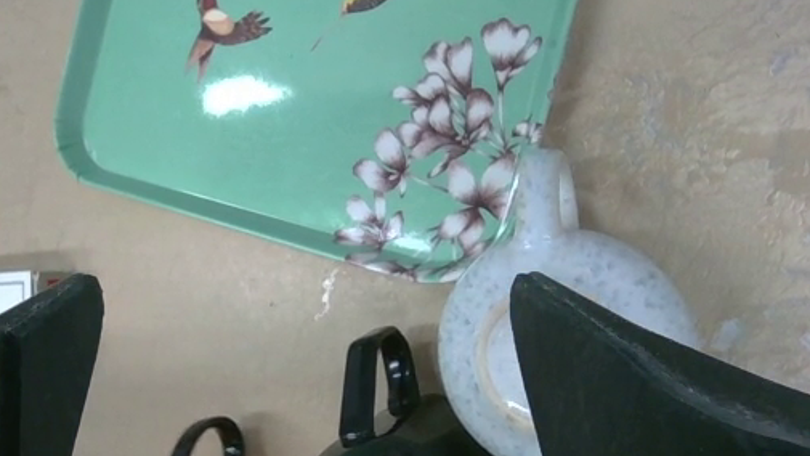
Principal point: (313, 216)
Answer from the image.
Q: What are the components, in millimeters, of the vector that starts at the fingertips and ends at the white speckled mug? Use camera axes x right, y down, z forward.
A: (96, -1, 100)
